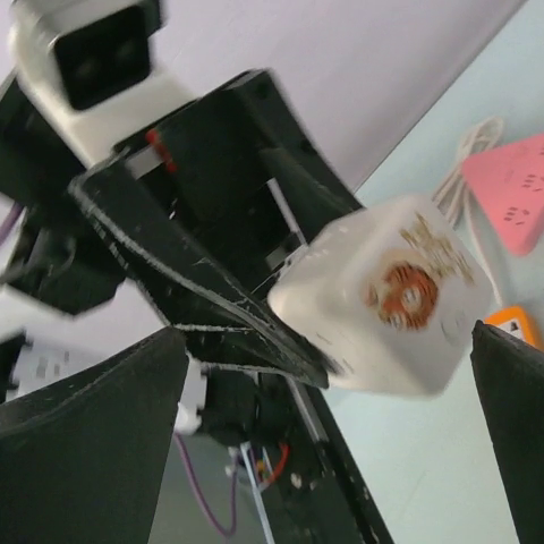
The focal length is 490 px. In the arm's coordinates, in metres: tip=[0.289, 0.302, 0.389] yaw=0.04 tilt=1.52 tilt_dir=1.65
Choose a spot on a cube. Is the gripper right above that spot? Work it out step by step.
Cube: at (379, 295)
Going straight down, the gripper lands at: (351, 343)
Offset right in the image: about 0.013 m
Offset up in the image: about 0.011 m
Image right, in the arm's axes = (cos(yaw), sin(yaw)) = (cos(0.04), sin(0.04)) = (0.999, 0.040)
Image up, in the arm's axes = (-sin(yaw), cos(yaw)) = (-0.040, 0.999)
Move = offset right * image right + offset up * image up = 0.013 * (0.999, 0.040) + 0.011 * (-0.040, 0.999) = (0.013, 0.012) m
Target = tip + move = (0.289, 0.302) + (0.013, 0.012) = (0.302, 0.314) m
Length of the move = sqrt(0.013^2 + 0.012^2) = 0.018 m
Lined up (within 0.02 m)? 0.018 < 0.02, so yes
